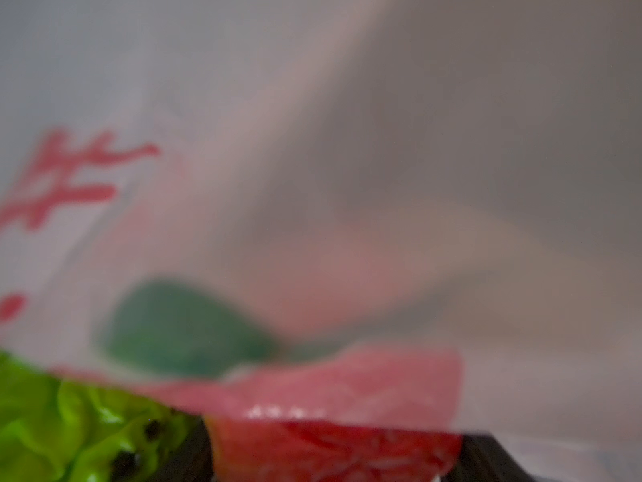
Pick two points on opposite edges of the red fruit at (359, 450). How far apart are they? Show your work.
Actual span ≈ 6.0 cm
Edge pixels: (212, 450), (460, 450)
Span in the image = 460 - 212 = 248 px
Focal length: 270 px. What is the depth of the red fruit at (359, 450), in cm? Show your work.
Distance = focal length · actual span / span in the image = 270 · 6.0 / 248 = 6.5 cm
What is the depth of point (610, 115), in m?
0.12
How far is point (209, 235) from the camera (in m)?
0.11
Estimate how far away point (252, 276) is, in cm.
11.2
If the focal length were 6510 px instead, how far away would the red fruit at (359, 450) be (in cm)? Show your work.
Distance = focal length · actual span / span in the image = 6510 · 6.0 / 248 = 157.5 cm
